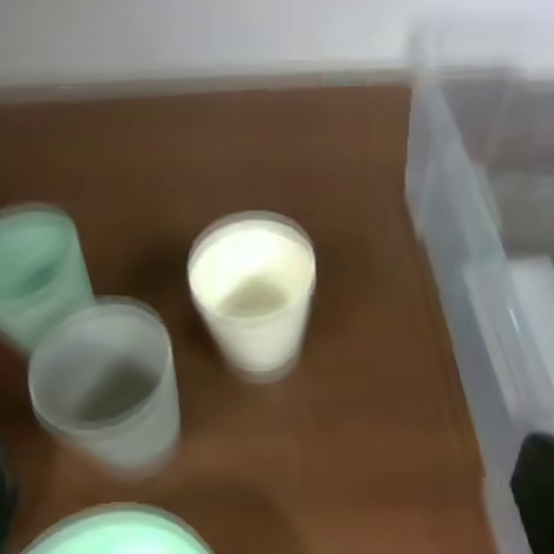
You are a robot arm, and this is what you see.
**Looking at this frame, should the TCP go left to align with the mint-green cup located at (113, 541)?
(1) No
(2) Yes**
2

